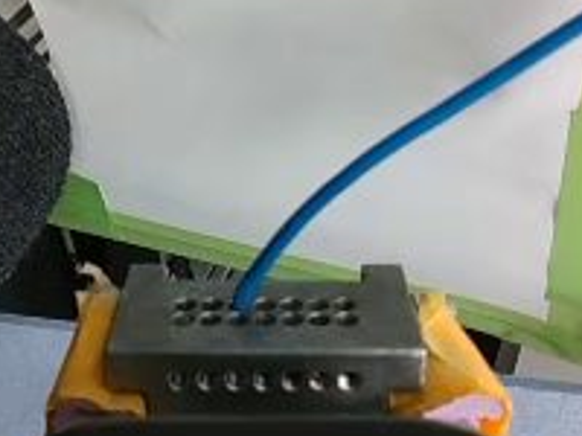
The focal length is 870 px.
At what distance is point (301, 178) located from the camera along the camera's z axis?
1.311 feet

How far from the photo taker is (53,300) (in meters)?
0.864

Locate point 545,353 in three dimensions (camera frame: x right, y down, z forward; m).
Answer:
(0.118, 0.063, 0.417)

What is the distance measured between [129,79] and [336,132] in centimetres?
11.0

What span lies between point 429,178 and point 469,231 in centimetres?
3.2

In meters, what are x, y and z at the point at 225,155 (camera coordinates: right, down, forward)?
(-0.031, -0.030, 0.413)

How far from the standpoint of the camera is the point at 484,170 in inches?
13.62

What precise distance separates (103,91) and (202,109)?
6.1 centimetres

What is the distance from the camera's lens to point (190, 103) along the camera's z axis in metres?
0.401

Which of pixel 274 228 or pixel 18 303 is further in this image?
pixel 18 303

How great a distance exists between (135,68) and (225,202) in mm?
81

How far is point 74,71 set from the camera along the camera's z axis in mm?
432

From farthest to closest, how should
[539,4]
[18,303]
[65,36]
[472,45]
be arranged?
1. [18,303]
2. [65,36]
3. [472,45]
4. [539,4]

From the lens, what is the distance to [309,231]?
427 mm

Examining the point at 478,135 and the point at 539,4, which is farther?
the point at 478,135

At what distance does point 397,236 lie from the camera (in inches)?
15.78

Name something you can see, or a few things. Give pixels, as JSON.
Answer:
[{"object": "blue cable", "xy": [449, 109]}]

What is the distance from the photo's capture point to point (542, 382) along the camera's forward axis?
412 millimetres
